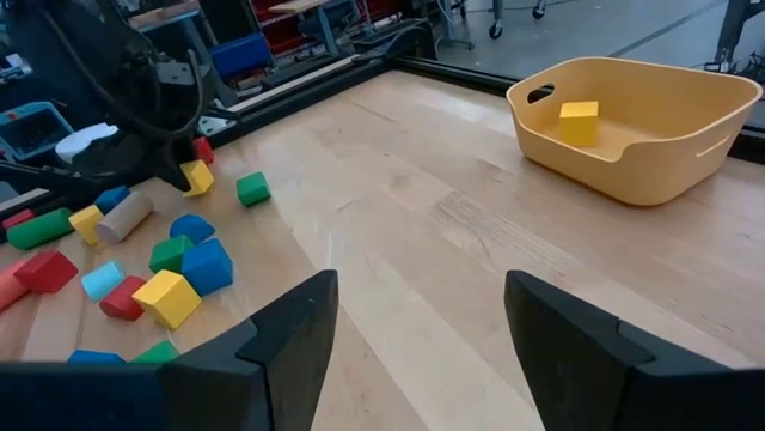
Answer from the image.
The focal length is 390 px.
### Which way and how far, on each of its three axes, should the hand travel to reach the yellow bin @ column 675, row 109? Measure in centimeters.
Move the gripper 21.5 centimetres right, 2.8 centimetres up and 21.4 centimetres forward.

### Give the horizontal offset in the image from the fingertips to the red block @ column 46, row 273. Measure in centimeters.
Looks like 33.6 centimetres left.

